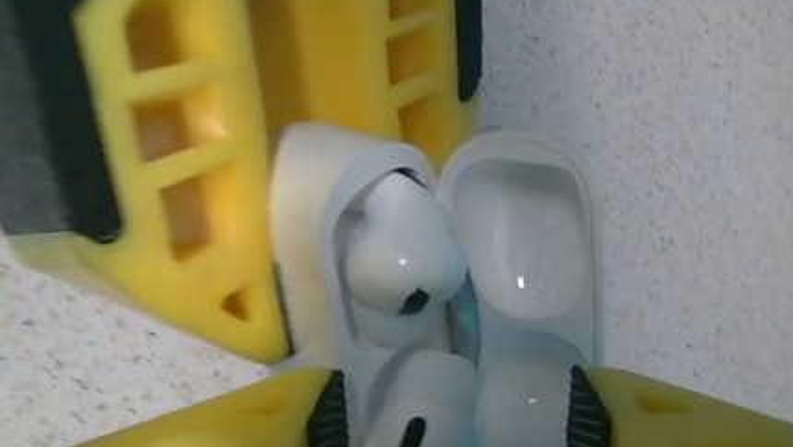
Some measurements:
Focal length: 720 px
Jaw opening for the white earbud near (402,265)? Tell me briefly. Approximately 1.5 centimeters.
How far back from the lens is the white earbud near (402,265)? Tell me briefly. Close to 8.7 centimeters.
